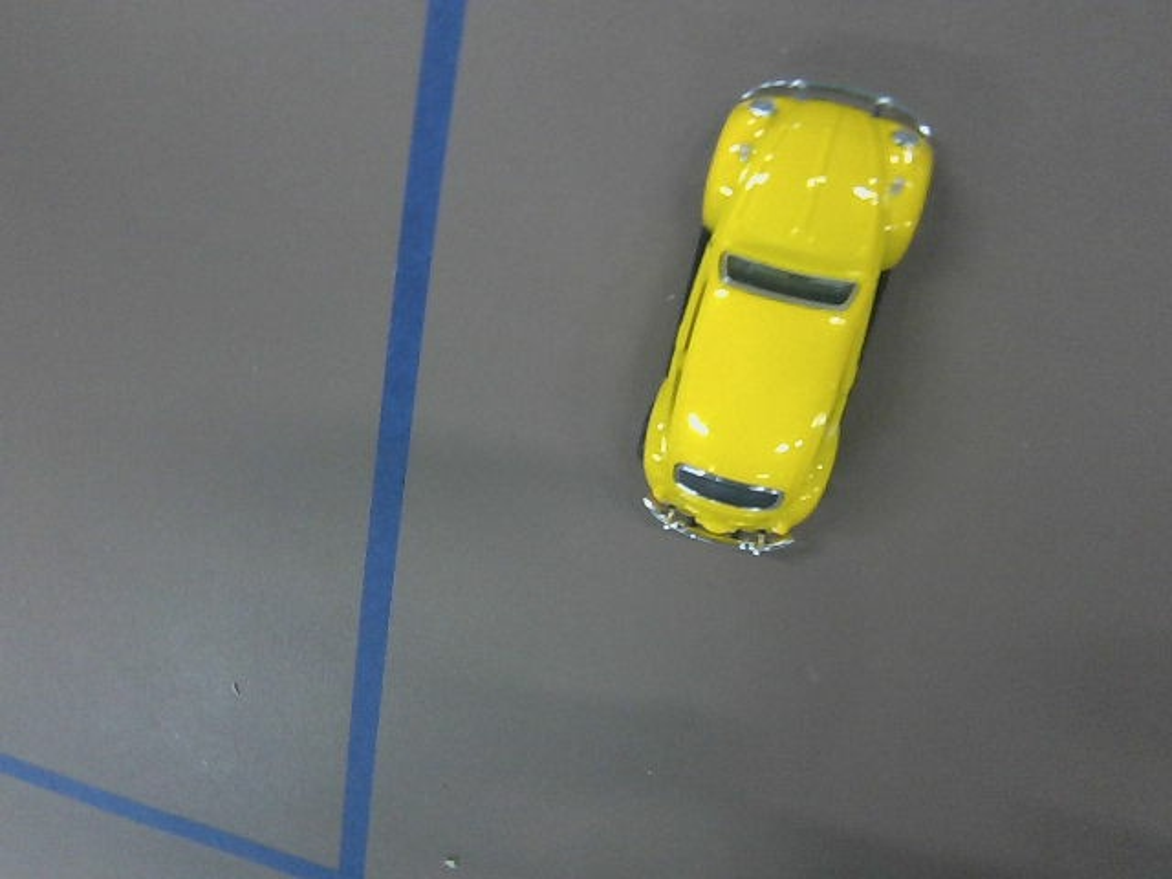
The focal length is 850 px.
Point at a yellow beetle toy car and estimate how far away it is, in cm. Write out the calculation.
Pixel: (790, 312)
Endpoints: (720, 541), (843, 90)
Size in the image = sqrt((843 - 720)^2 + (541 - 90)^2) = 467 px
Physical size ≈ 11.3 cm
Distance = focal length * physical size / size in the image = 850 * 11.3 / 467 = 20.6 cm
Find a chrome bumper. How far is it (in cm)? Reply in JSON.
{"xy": [753, 542], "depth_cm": 22.0}
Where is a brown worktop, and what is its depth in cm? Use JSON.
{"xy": [953, 694], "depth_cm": 24.6}
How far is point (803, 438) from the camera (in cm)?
19.9
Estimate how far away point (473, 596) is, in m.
0.27
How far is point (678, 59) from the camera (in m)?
0.21
